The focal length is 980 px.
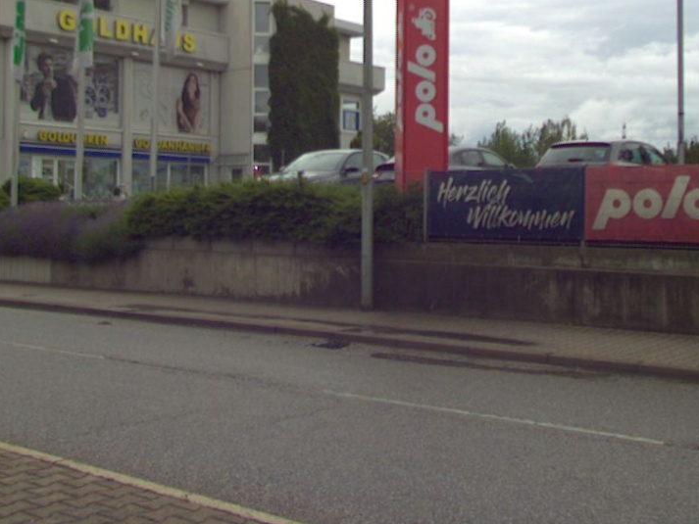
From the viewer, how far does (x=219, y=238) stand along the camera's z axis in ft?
56.2

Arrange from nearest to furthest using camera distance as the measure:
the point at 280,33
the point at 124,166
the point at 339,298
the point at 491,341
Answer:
the point at 491,341 → the point at 339,298 → the point at 124,166 → the point at 280,33

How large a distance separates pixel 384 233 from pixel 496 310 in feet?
7.29

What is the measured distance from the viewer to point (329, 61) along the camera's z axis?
5229 centimetres

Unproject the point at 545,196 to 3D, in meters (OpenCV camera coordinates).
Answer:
(2.66, -0.89, 13.38)

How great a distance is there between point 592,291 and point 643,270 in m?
0.72

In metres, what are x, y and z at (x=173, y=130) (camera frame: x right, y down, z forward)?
(-8.83, -6.41, 48.17)

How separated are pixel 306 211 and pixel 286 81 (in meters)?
34.9

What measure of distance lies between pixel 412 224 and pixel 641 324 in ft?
12.5

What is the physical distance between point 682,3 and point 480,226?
397 centimetres

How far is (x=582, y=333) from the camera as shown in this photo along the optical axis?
1250 cm

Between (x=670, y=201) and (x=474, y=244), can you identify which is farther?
(x=474, y=244)

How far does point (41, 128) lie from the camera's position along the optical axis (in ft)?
138

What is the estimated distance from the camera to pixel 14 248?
2045cm

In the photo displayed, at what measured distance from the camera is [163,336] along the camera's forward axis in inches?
495

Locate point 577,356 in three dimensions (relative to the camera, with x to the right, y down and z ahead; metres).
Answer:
(2.41, 0.96, 10.56)

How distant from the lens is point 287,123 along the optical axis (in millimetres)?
49611

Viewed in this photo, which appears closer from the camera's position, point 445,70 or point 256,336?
point 256,336

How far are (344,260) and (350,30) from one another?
4448 cm

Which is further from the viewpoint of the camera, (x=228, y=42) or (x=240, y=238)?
(x=228, y=42)

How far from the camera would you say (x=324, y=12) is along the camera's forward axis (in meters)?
52.1

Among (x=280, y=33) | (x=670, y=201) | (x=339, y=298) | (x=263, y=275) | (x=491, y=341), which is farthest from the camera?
(x=280, y=33)

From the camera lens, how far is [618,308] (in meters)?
12.6
